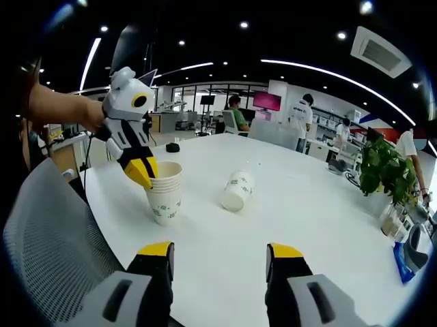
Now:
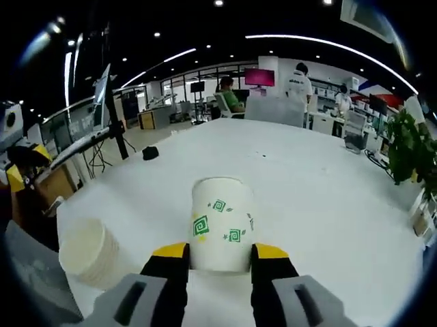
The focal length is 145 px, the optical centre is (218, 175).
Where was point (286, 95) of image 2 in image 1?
[288, 121]
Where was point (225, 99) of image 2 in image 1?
[235, 117]
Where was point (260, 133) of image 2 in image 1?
[259, 150]
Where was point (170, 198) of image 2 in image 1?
[195, 177]
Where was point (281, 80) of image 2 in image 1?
[286, 106]
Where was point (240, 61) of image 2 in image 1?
[251, 82]
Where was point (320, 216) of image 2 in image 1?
[294, 201]
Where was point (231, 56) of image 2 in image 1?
[244, 75]
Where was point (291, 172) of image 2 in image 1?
[279, 176]
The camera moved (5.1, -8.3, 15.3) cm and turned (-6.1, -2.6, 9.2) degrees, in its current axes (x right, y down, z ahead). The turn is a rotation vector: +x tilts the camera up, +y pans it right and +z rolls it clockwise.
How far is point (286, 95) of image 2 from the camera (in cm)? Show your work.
Same point in image 1: (288, 121)
Lens distortion: too large to triangulate
Depth ≈ 181.0 cm
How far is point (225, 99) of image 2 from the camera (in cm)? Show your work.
Same point in image 1: (235, 117)
Lens distortion: too large to triangulate
Depth ≈ 186.7 cm
